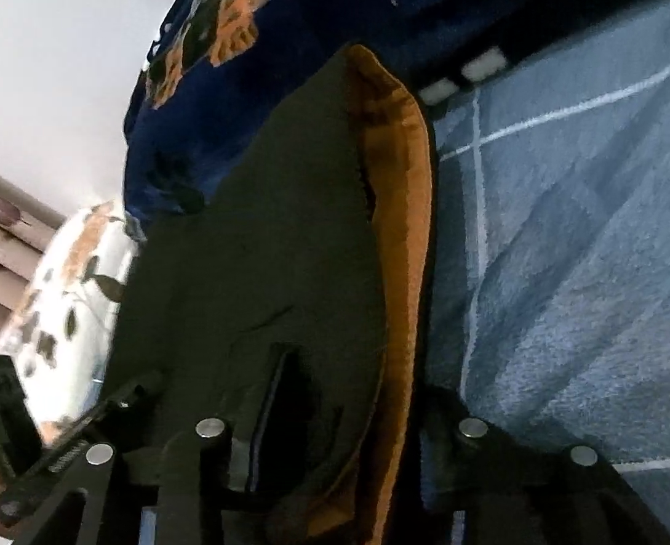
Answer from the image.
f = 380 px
Relative to the surface at x=524, y=365, the surface at x=485, y=277 is further back by 2.1 cm.
The surface at x=606, y=327 is at a depth of 7.2 cm.
The surface at x=550, y=230 sits 9.4 cm from the camera.
When the surface at x=471, y=318 and the surface at x=170, y=279 are compared by camera distance, the farther is the surface at x=170, y=279.
